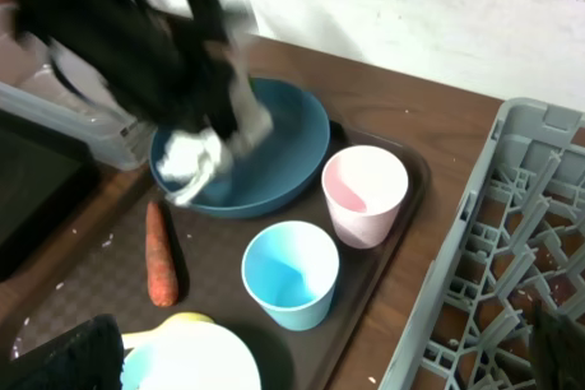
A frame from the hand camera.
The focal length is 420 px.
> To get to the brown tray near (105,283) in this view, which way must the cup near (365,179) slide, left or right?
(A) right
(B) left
B
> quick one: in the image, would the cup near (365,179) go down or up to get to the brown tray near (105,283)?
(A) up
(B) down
B
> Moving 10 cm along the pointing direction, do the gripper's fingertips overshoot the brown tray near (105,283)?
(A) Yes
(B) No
B
